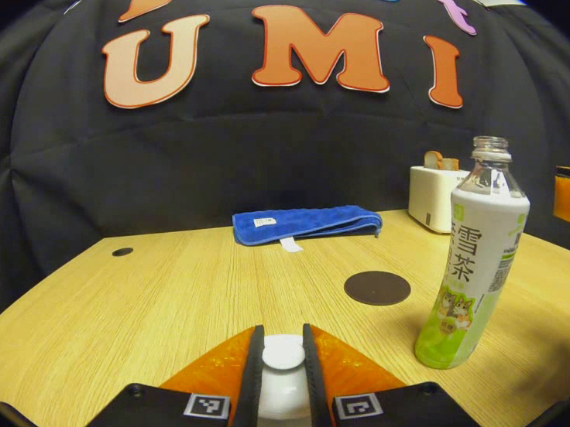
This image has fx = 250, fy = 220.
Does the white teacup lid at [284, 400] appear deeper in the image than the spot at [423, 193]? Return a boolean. false
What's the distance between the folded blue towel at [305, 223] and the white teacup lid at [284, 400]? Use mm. That's roughly 516 millimeters.
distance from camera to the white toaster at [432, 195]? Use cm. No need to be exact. Somewhere near 50 centimeters.
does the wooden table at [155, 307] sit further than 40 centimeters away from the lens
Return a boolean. false
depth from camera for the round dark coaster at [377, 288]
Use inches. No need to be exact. Its depth is about 13 inches.
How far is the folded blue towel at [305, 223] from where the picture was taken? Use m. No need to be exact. Maybe 0.59 meters.
